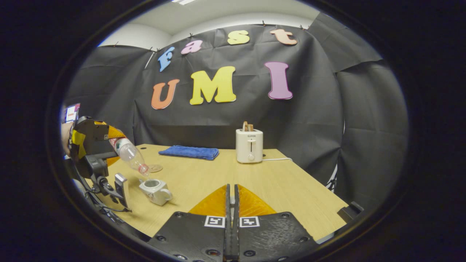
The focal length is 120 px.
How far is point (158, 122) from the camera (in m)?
0.847
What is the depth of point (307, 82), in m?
0.567
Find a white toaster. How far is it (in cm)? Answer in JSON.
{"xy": [249, 138], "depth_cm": 51.0}
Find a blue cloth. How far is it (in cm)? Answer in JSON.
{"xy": [201, 153], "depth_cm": 61.9}
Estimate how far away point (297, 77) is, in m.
0.582
